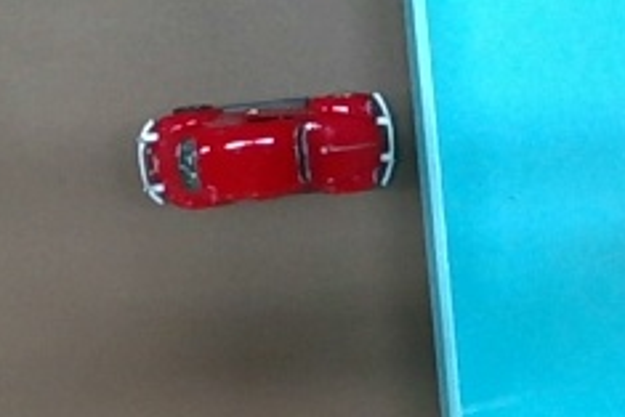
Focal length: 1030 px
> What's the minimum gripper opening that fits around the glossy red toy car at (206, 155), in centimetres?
Somewhere near 4.3 cm.
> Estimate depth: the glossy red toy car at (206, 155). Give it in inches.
17.7 in from the camera.
